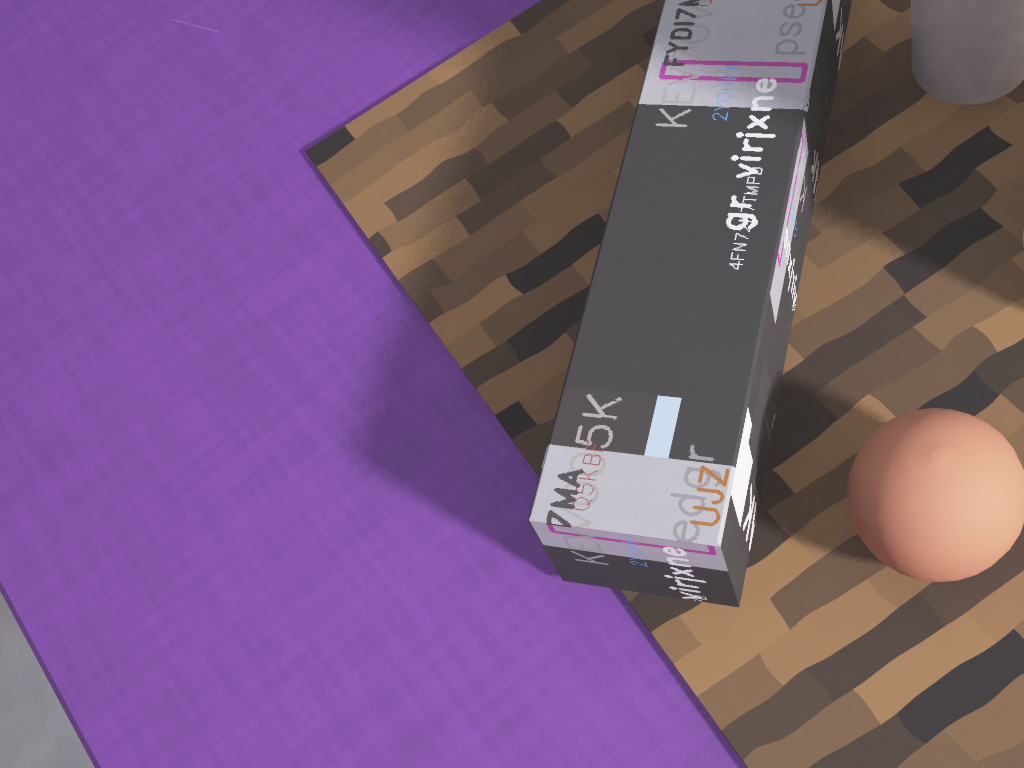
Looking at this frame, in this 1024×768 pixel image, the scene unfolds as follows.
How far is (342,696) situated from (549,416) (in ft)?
0.302

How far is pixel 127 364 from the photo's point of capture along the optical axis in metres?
0.433

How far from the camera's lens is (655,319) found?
1.129ft

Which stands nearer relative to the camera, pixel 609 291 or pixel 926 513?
pixel 926 513

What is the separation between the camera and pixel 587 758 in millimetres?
337

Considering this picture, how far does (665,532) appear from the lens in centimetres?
31.6

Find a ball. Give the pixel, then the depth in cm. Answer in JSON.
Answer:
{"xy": [937, 494], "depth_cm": 30.6}

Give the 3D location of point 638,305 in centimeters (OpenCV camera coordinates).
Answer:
(3.1, -1.9, 34.7)

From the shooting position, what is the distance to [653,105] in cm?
37.7

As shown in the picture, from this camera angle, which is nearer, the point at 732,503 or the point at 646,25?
the point at 732,503

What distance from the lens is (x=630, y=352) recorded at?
1.119 feet

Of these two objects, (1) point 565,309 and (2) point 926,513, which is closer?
(2) point 926,513

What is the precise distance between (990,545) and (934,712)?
0.042 metres

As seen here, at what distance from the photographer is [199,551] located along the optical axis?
15.48 inches

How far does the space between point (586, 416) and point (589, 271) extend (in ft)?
0.262

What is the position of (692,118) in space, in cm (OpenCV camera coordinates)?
(4.8, -7.0, 37.2)

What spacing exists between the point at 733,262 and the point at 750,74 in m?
0.060

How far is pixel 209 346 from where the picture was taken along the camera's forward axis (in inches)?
16.87
